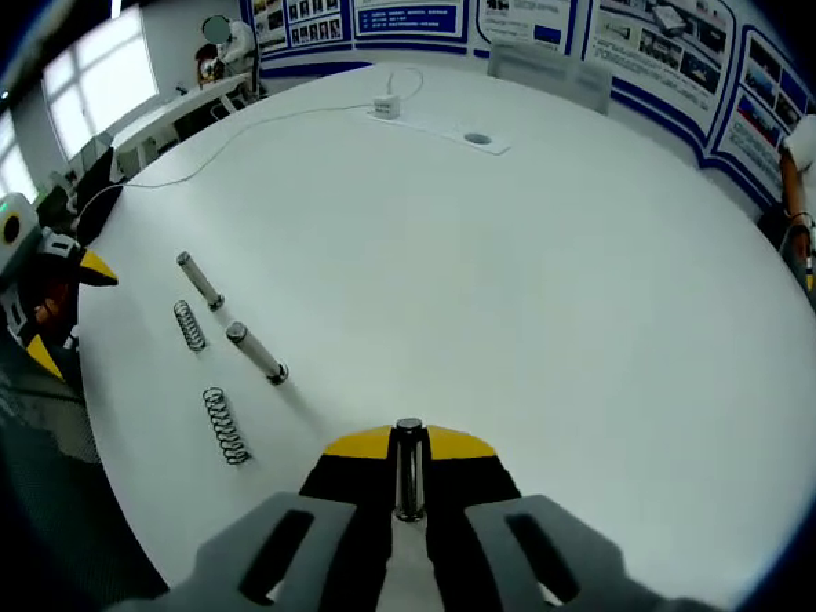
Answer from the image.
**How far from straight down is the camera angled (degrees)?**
34°.

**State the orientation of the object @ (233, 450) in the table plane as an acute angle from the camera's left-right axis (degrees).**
52°.

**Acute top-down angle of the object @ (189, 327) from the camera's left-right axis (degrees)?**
40°.

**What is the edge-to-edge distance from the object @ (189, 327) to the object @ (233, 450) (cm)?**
4 cm.

